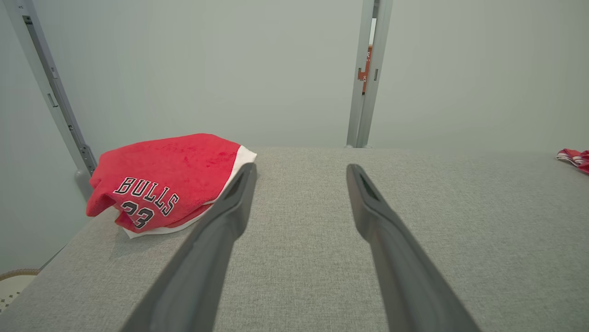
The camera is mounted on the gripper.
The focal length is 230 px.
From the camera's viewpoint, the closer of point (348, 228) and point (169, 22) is point (348, 228).
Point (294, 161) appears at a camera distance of 42.7 cm.
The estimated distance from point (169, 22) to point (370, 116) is 68.3 cm.
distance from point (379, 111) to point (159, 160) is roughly 67.3 cm
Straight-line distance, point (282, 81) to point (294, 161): 37.9 cm.
